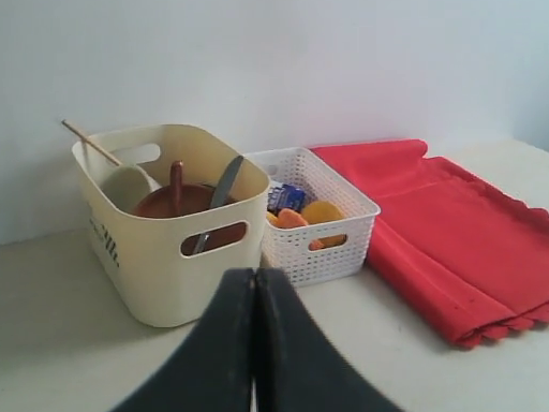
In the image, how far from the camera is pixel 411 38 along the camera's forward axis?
0.860 metres

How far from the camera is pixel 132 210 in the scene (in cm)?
63.6

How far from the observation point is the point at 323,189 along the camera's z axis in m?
0.762

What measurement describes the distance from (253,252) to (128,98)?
271 millimetres

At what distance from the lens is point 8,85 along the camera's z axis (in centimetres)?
59.4

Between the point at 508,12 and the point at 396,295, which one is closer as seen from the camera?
the point at 396,295

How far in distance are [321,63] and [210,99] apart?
18.6 centimetres

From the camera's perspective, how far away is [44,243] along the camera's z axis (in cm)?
69.5

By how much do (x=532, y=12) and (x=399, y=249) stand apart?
22.87 inches

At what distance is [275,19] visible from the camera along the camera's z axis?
2.363ft

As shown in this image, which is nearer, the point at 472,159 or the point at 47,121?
the point at 47,121

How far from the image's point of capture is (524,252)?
729mm

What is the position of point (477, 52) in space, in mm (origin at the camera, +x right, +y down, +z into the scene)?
(365, -277, 952)

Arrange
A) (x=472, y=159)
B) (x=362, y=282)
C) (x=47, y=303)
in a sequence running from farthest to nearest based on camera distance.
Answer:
(x=472, y=159) → (x=362, y=282) → (x=47, y=303)

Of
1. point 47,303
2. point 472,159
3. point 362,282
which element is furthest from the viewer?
point 472,159

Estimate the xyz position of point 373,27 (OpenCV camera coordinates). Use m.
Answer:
(0.154, -0.278, 0.811)

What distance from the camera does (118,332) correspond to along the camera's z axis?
0.562m

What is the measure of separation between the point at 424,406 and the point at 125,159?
18.26 inches

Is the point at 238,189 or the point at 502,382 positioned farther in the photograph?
the point at 238,189

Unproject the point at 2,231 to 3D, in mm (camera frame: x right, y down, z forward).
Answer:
(-350, 32, 676)

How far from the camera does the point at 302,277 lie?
0.644 metres

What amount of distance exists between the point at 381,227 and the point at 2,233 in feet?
1.654

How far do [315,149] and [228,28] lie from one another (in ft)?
0.863
